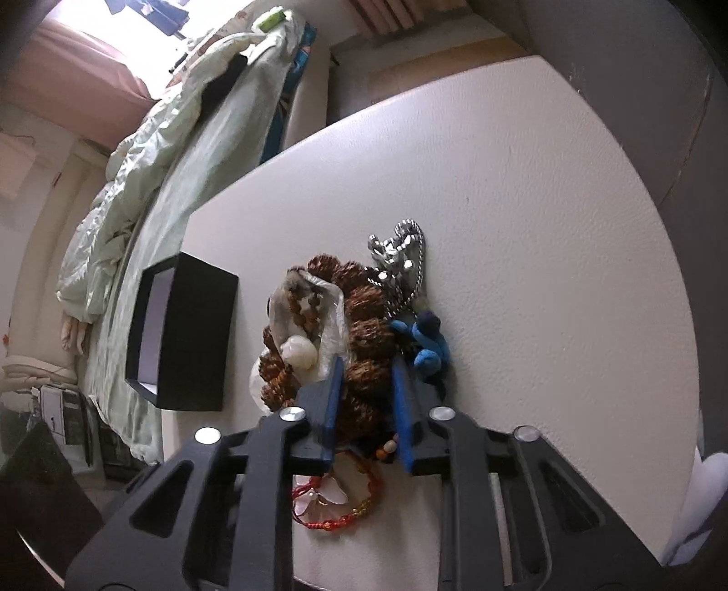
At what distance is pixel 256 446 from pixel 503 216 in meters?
0.144

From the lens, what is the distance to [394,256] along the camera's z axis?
148 mm

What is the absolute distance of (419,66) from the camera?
86.8cm

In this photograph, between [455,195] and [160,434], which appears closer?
[455,195]

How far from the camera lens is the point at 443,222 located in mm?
145

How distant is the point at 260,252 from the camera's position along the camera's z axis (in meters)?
0.218

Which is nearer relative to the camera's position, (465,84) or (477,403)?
(477,403)

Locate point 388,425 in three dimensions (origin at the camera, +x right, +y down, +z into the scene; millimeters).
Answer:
(10, 58, 112)

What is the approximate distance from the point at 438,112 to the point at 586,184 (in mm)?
116

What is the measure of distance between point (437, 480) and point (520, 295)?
0.095m

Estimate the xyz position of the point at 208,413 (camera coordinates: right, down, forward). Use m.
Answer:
(-0.137, 0.107, 0.201)

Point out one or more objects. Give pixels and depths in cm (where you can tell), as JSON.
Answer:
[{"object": "open black box", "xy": [182, 337], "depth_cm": 17.3}, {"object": "brown seed-bead bracelet", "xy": [366, 346]}, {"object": "red cord bracelet", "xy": [339, 505]}, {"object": "silver chain", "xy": [401, 248]}]

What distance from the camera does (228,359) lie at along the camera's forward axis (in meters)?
0.205

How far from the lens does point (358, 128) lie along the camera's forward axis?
0.670ft

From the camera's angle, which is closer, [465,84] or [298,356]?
[298,356]

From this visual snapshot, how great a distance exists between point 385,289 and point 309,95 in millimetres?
934

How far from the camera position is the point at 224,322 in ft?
0.687

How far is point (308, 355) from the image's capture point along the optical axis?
0.135m
